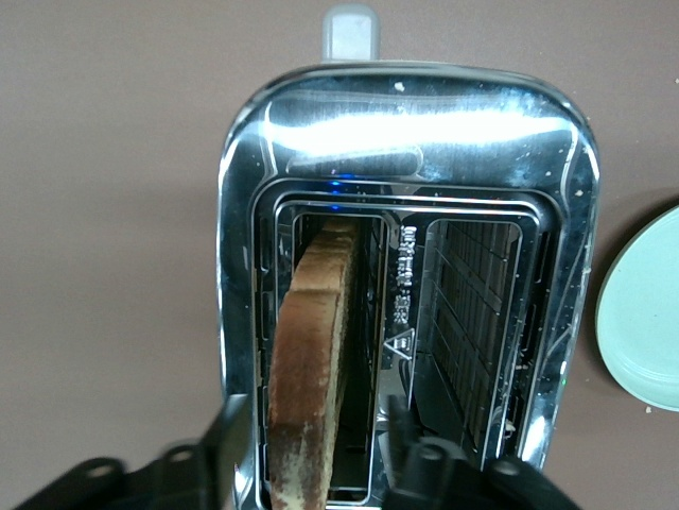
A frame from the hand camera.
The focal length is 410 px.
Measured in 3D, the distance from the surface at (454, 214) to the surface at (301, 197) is 2.3 inches.
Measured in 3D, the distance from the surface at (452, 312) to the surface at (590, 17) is 9.8 inches.
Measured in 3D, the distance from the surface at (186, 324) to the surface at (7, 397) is 7.7 inches.
